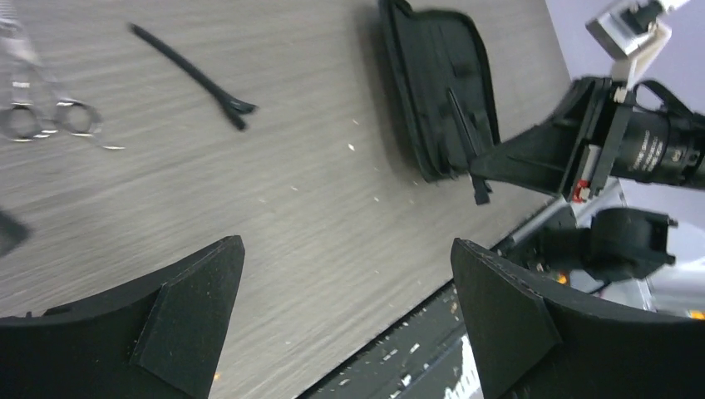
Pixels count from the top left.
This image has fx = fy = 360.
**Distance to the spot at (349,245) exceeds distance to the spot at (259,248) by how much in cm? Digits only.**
4.8

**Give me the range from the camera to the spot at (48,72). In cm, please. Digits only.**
24.9

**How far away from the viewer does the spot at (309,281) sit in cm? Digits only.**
33.8

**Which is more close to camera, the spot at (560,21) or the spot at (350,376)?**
spot at (350,376)

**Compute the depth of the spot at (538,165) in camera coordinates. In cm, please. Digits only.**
31.4

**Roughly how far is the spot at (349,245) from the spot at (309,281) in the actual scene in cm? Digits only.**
5.5

